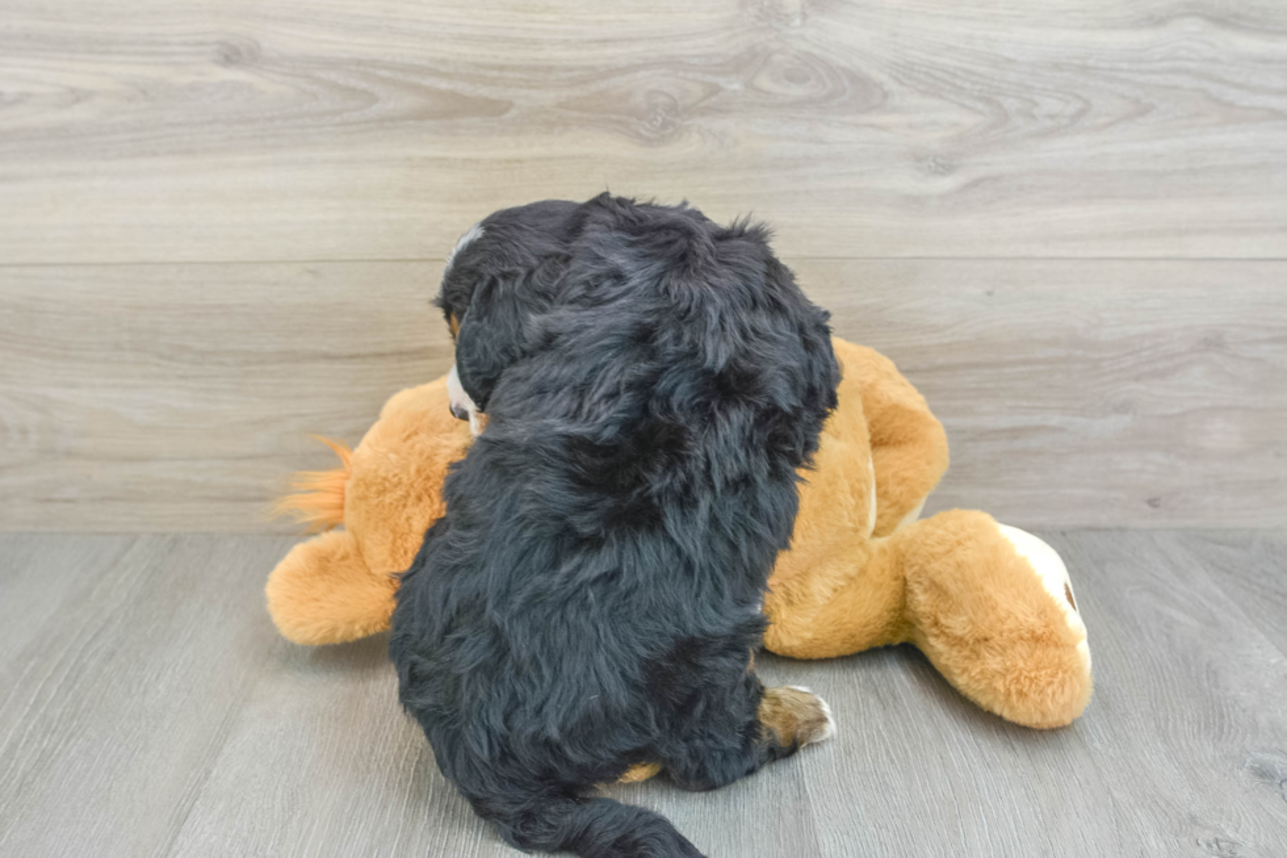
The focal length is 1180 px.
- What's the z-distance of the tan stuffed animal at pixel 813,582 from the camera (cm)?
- 66.8 centimeters
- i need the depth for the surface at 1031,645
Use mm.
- 613 millimeters
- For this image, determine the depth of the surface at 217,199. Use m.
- 0.747 meters
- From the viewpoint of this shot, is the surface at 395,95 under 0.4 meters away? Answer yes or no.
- no
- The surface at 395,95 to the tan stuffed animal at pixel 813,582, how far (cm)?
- 38.6 centimeters
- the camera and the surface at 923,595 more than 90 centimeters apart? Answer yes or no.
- no
